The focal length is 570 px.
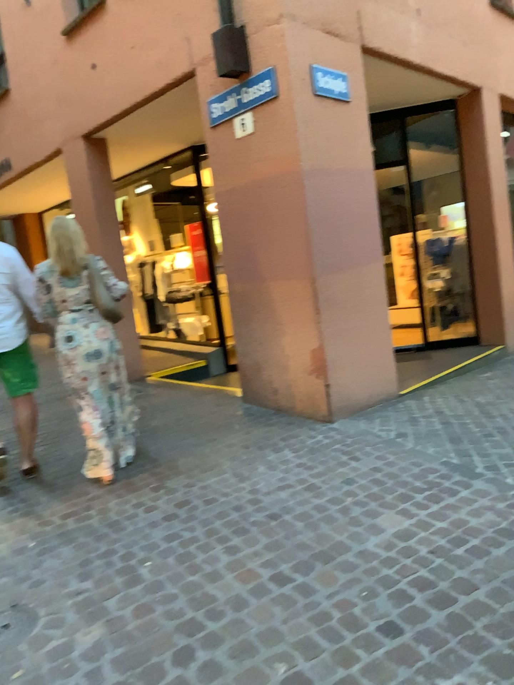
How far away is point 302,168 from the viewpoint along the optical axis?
415 centimetres

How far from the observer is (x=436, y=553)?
2.31m

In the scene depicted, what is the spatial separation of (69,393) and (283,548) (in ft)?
6.10

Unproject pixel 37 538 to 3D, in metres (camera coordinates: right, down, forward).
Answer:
(-1.10, 1.02, 2.87)

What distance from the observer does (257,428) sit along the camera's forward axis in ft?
13.7

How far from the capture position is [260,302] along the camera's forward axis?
442 cm

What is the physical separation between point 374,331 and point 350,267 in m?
0.62

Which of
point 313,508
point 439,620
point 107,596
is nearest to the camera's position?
point 439,620

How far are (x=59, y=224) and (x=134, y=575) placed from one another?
2151mm

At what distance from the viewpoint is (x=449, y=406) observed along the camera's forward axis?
14.2 feet

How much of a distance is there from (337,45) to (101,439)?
3504 mm

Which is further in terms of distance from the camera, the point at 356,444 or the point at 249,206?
the point at 249,206

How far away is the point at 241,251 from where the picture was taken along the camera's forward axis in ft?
14.6

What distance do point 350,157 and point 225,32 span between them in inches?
51.6

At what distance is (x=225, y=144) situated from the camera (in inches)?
172

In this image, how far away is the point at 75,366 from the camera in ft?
11.6

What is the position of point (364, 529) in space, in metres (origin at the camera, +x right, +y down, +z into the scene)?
(0.49, 0.88, 2.57)

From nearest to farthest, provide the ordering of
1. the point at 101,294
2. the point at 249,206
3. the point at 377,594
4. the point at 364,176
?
the point at 377,594
the point at 101,294
the point at 249,206
the point at 364,176

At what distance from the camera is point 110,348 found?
364 centimetres

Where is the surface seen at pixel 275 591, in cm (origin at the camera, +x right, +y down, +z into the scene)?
(8, 98, 219)

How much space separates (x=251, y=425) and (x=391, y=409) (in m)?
1.09

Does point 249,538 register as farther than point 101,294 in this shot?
No

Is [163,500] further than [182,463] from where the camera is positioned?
No
